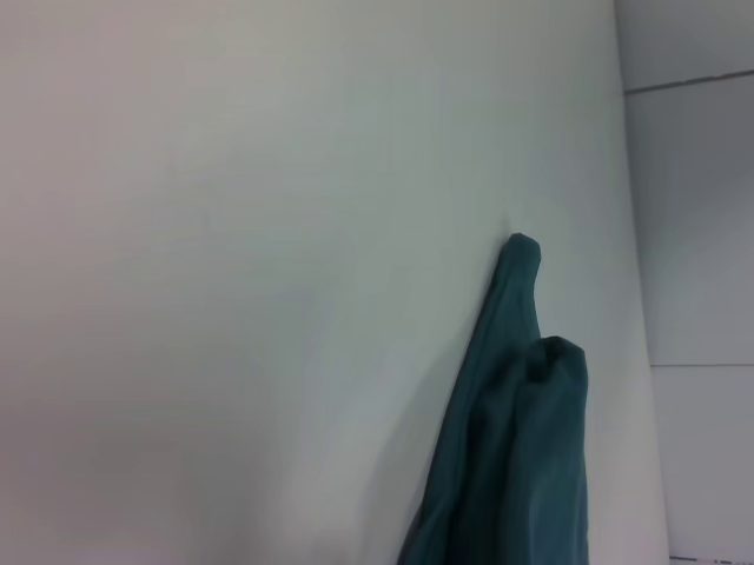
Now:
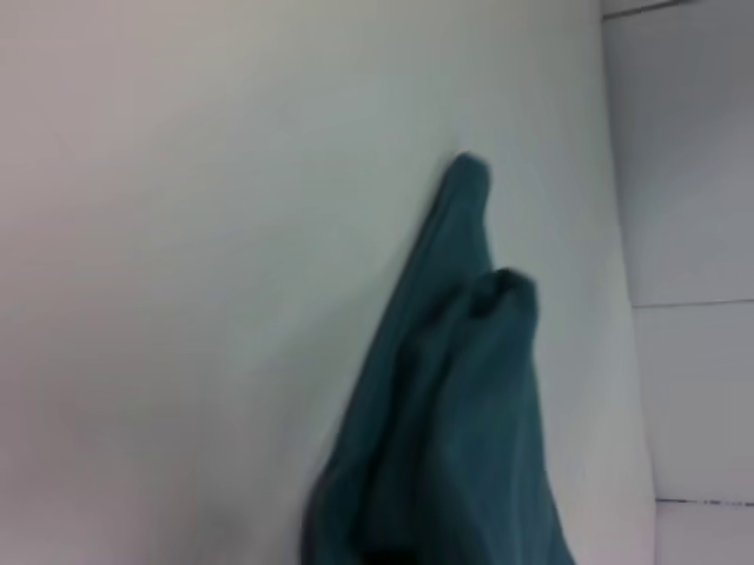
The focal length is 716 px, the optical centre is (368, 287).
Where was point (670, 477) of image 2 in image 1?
[686, 536]
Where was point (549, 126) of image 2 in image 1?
[580, 199]
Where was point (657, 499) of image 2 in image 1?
[671, 556]
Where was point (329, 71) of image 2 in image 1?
[421, 174]
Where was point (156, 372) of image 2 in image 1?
[311, 432]
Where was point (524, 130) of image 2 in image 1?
[561, 205]
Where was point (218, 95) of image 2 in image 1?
[352, 206]
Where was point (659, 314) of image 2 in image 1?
[676, 374]
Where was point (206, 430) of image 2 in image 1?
[340, 480]
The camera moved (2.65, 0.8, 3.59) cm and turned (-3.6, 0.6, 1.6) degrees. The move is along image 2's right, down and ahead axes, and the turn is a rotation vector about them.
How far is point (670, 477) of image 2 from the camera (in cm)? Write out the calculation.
In image 1: (686, 536)
Lens distortion: small
Without the rotation = (686, 536) rotated by (3.6, -0.6, -1.6) degrees = (677, 477)
Parallax in x = 677 - 670 = 7 px, too small to triangulate
Estimated depth ~ 112.8 cm
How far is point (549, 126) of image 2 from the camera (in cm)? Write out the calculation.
In image 1: (580, 199)
Lens distortion: small
Without the rotation = (580, 199) rotated by (3.6, -0.6, -1.6) degrees = (571, 147)
Parallax in x = 571 - 549 = 22 px
Pixels from centre = 571 - 368 = 203 px
Depth = (focal length * move right - pixels from centre * move ahead) / parallax = (716 * 2.65 - 203 * 3.59) / 22 = (1897.4 - 728.77) / 22 = 1168.63 / 22 = 53.1 cm
